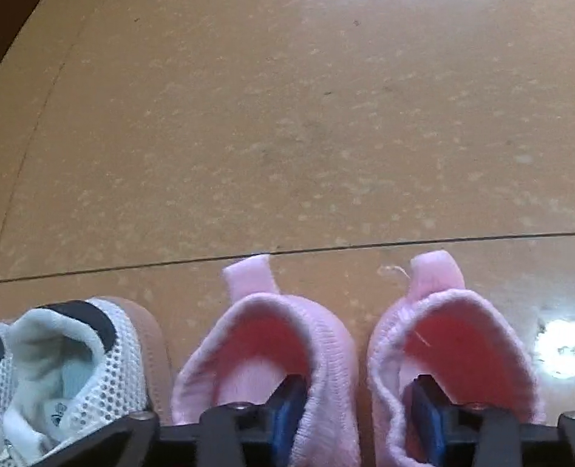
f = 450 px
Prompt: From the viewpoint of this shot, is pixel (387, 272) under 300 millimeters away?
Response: yes

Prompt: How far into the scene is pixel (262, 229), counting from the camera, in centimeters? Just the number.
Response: 21.9

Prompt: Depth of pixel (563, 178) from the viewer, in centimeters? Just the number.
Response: 18.5

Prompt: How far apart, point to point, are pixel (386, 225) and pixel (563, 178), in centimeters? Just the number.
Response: 8.9

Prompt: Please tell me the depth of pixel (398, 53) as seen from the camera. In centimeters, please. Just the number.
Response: 25.4

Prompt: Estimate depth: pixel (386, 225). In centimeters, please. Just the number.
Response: 20.1

